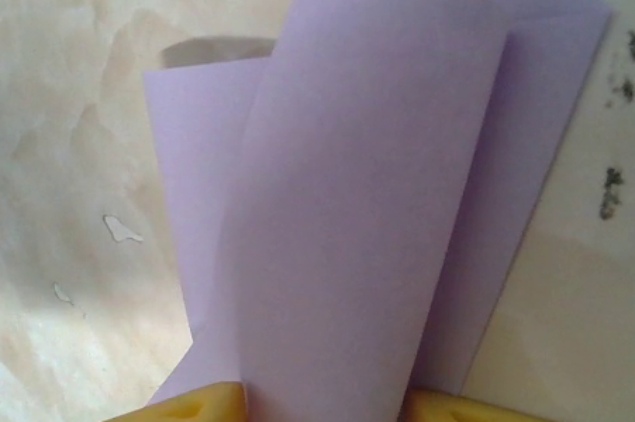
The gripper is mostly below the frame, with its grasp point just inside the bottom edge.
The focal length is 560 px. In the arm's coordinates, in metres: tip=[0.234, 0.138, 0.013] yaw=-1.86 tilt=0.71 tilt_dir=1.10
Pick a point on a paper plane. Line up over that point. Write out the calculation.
Paper plane: at (363, 210)
Where the gripper would land: (339, 410)
Offset right in the picture ≈ 0.006 m
Offset up in the picture ≈ 0.038 m
Picture right, in the arm's axes = (cos(yaw), sin(yaw)) = (cos(-1.86), sin(-1.86)) = (-0.285, -0.958)
Picture up, in the arm's axes = (-sin(yaw), cos(yaw)) = (0.958, -0.285)
Move = offset right × picture right + offset up × picture up = 0.006 × (-0.285, -0.958) + 0.038 × (0.958, -0.285) = (0.035, -0.017) m
Target = tip + move = (0.234, 0.138) + (0.035, -0.017) = (0.269, 0.121) m
Length of the move = √(0.035² + (-0.017)²) = 0.039 m
Lined up already (within 0.02 m)? 0.039 ≥ 0.02, so no
